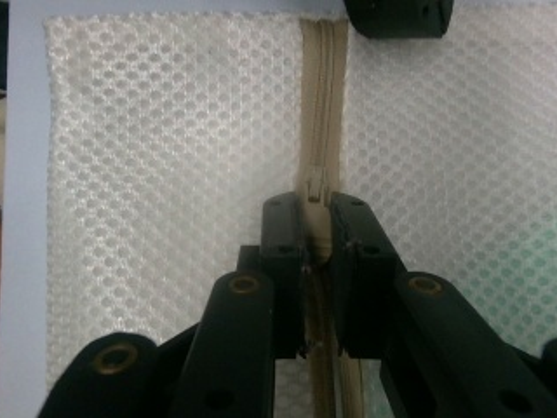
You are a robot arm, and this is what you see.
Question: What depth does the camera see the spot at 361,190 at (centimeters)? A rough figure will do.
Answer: The depth is 11 cm.

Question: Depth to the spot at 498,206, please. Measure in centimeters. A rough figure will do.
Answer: About 11 cm.

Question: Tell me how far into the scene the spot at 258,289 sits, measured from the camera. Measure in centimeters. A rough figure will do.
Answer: Roughly 7 cm.

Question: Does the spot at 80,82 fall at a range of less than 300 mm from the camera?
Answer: yep

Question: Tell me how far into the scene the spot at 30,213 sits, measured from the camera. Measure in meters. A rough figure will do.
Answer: Around 0.12 m.

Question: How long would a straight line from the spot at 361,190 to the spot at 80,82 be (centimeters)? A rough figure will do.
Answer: It's about 9 cm.

